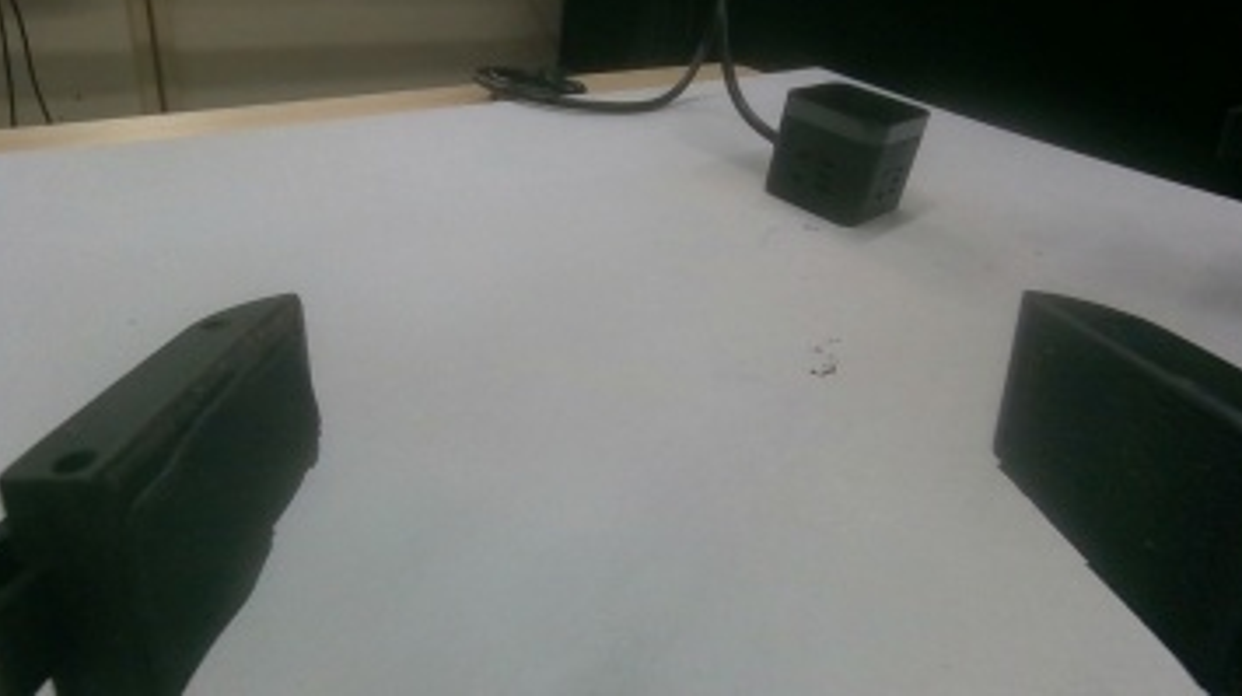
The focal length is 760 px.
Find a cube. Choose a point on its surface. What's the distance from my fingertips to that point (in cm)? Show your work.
Where the fingertips would meet: at (645, 327), depth ≈ 11.4 cm
Cube: at (848, 152), depth ≈ 38.1 cm
Ahead = object depth - fingertip depth = 38.1 - 11.4 = 26.7 cm
Right of the fingertips ≈ 12.5 cm
Down from the fingertips ≈ -7.0 cm
Total distance = √(ahead² + right² + down²) = √(26.7² + 12.5² + (-7.0)²) = 30.3 cm
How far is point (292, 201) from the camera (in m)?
0.345
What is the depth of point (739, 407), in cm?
25.4
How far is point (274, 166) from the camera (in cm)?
37.5
